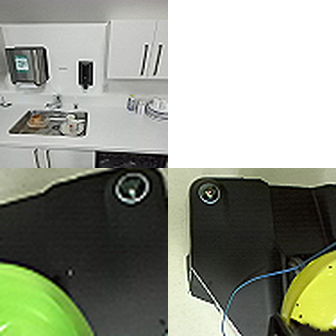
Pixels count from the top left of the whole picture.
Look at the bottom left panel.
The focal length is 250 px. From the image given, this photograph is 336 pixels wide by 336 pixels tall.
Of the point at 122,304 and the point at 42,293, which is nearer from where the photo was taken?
the point at 42,293

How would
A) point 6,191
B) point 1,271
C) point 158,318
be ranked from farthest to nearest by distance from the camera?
point 6,191
point 158,318
point 1,271

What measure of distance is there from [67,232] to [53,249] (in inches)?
1.62

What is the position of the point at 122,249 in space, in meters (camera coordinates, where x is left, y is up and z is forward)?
(-0.066, 0.005, 0.448)

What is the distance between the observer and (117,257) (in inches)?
17.63

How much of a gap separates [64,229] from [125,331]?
211 mm

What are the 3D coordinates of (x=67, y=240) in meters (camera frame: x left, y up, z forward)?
(0.032, 0.021, 0.471)

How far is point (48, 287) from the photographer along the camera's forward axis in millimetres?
155

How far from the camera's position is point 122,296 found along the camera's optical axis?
0.437m

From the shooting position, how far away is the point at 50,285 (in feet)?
0.517

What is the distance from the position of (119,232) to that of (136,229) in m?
0.028

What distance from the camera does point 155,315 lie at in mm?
418

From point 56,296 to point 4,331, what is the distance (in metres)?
0.050

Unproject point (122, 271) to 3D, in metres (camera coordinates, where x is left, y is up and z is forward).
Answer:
(-0.065, -0.034, 0.443)

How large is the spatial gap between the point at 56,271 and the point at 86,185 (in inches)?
6.77

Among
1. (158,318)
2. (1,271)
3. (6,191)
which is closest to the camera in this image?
(1,271)

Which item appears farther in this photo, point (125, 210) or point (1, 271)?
point (125, 210)

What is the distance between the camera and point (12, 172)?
2.797 feet

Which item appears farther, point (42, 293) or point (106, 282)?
point (106, 282)

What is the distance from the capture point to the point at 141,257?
1.437 feet

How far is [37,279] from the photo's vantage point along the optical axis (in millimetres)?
154

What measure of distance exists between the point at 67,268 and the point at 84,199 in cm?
13.4

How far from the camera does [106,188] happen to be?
1.537ft
